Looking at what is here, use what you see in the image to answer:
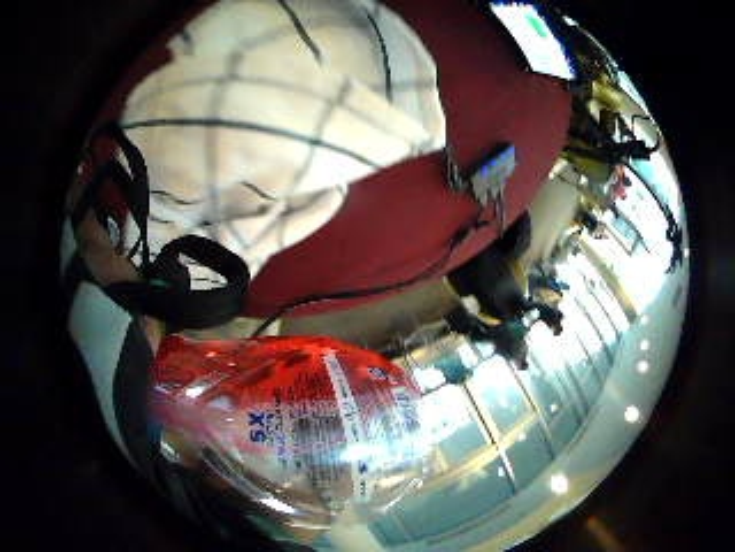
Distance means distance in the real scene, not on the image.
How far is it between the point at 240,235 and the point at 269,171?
0.06 metres

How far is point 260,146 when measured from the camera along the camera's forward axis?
0.217 ft

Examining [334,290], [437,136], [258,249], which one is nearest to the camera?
[437,136]

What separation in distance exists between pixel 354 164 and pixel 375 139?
0.02 meters

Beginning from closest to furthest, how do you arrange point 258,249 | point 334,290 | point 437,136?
point 437,136
point 258,249
point 334,290

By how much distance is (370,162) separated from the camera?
0.318ft

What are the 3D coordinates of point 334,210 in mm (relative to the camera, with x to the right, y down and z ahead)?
(-30, -43, 128)

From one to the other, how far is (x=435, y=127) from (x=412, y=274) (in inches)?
9.16

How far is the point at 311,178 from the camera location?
9.6 centimetres

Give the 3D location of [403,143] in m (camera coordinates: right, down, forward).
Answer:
(0.018, -0.073, 0.089)

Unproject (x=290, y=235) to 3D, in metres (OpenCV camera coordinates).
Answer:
(-0.065, -0.024, 0.128)

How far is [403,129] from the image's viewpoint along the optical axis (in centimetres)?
8.1

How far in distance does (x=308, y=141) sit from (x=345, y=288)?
0.20 meters

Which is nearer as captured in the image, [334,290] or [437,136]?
[437,136]

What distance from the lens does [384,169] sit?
0.496 ft

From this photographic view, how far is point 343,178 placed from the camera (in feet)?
0.34

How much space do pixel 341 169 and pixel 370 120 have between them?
0.03 meters

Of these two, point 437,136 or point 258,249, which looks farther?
point 258,249

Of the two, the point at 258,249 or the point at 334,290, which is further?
the point at 334,290

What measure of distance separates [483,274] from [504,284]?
0.364 feet

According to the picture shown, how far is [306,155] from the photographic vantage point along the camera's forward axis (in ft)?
0.27

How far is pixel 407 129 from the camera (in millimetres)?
82

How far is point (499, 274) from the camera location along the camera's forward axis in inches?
26.95
